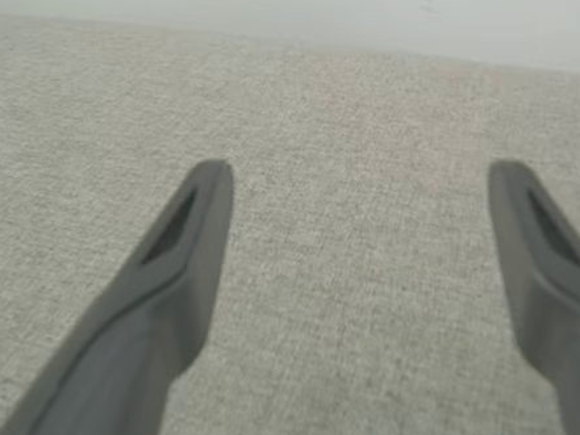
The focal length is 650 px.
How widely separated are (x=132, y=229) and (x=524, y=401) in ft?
0.414

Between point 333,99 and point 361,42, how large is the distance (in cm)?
25.9

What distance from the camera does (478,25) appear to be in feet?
1.508

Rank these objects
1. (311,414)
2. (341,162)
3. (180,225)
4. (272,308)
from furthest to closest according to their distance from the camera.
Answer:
(341,162) → (272,308) → (311,414) → (180,225)

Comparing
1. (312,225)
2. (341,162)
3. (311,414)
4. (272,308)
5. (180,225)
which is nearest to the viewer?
(180,225)

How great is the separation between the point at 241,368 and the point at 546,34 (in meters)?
0.381

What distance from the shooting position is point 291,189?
0.218 m

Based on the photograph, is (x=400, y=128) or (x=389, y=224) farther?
(x=400, y=128)

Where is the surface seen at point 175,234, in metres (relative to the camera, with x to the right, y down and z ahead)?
(-0.016, 0.002, 0.094)

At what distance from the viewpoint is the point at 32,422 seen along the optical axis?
0.069 metres

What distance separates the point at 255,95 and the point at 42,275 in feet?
0.379

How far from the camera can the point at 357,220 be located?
0.203 m

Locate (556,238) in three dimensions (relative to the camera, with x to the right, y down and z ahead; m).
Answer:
(0.037, 0.003, 0.087)

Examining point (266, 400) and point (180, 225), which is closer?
point (180, 225)

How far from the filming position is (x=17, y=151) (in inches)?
9.95

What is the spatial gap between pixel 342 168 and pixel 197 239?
0.139m

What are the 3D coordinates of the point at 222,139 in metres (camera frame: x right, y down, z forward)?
(-0.025, -0.030, 0.245)

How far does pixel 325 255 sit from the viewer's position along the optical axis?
0.634 feet

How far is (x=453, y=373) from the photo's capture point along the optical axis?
0.159 meters

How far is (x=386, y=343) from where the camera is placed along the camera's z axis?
167 millimetres

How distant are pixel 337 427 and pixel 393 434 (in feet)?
0.042

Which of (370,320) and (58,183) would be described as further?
(58,183)

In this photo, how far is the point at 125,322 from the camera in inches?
3.15
